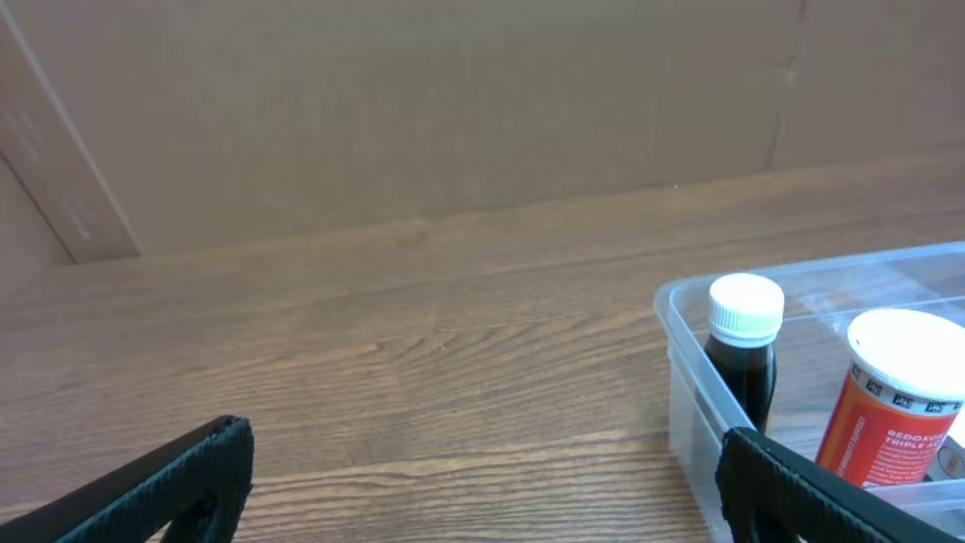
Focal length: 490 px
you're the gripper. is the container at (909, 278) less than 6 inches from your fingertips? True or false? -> False
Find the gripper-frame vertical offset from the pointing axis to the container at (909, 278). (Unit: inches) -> down by 1.7
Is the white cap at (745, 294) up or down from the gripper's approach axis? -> down
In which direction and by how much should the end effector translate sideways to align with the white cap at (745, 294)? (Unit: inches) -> right by 4.5
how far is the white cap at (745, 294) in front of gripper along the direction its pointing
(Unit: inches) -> 4.5
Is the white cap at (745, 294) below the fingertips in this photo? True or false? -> False
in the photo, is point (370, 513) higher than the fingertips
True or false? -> False
